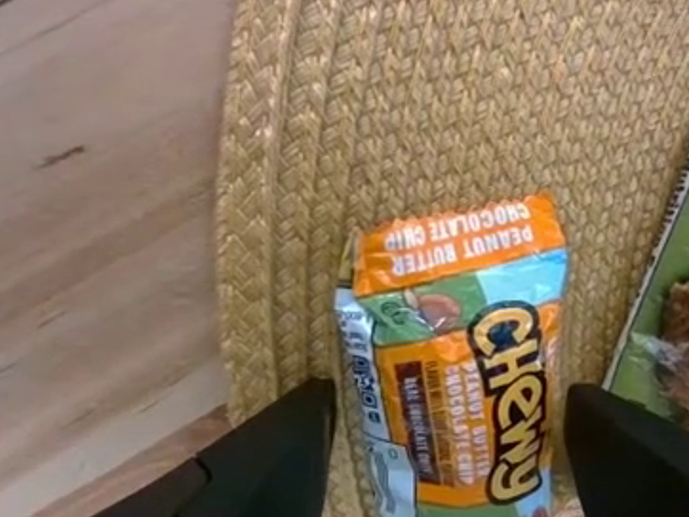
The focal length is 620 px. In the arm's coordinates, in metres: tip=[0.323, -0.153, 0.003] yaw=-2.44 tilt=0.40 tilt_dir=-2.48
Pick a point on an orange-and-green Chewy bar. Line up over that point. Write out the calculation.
Orange-and-green Chewy bar: at (471, 459)
Spot straight below the gripper: (459, 413)
Error right in the image ≈ -0.003 m
Error up in the image ≈ -0.002 m
Image right, in the arm's axes = (cos(yaw), sin(yaw)) = (cos(-2.44), sin(-2.44)) = (-0.764, -0.645)
Image up, in the arm's axes = (-sin(yaw), cos(yaw)) = (0.645, -0.764)
Move = error right × image right + error up × image up = -0.003 × (-0.764, -0.645) + (-0.002) × (0.645, -0.764) = (0.001, 0.003) m
Target = tip + move = (0.323, -0.153) + (0.001, 0.003) = (0.324, -0.150) m
Length of the move = √(0.001² + 0.003²) = 0.003 m
Lined up already (within 0.02 m)? 0.003 < 0.02, so yes
